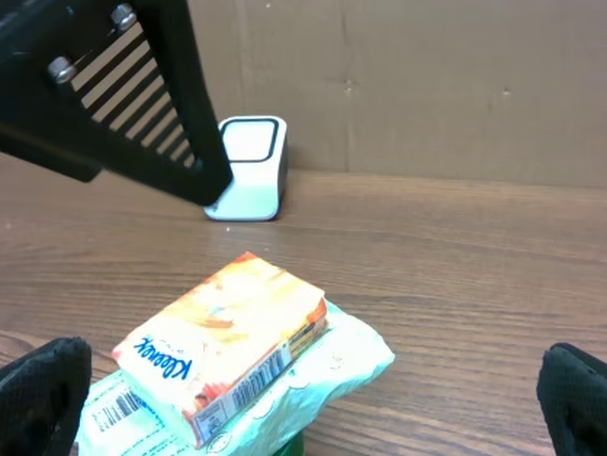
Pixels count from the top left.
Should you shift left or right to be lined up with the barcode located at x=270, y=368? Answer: left
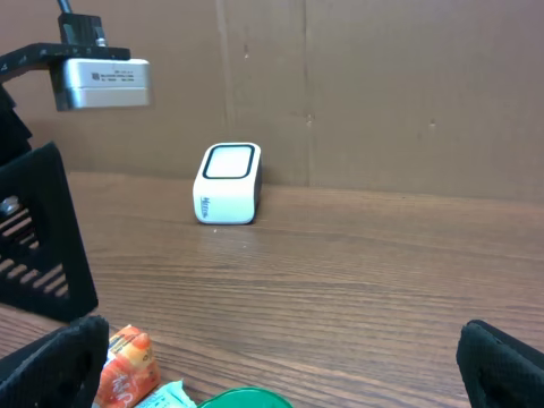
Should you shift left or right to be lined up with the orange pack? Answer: left
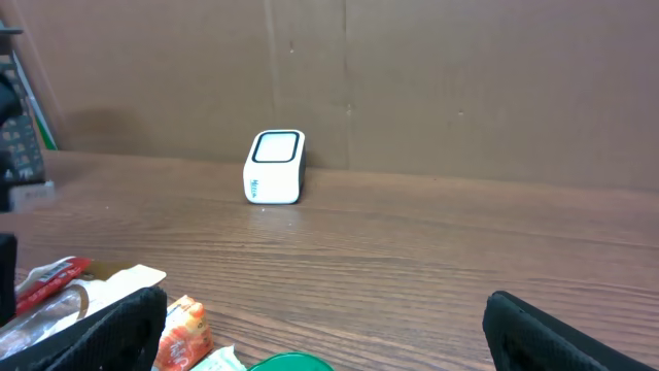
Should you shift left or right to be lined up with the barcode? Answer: left
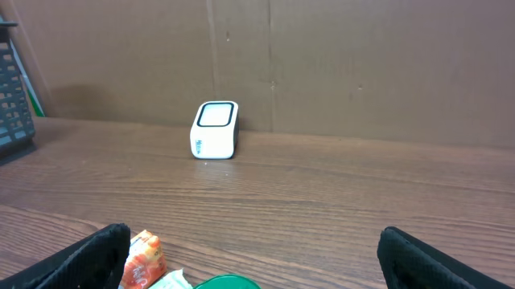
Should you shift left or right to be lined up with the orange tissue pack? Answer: left
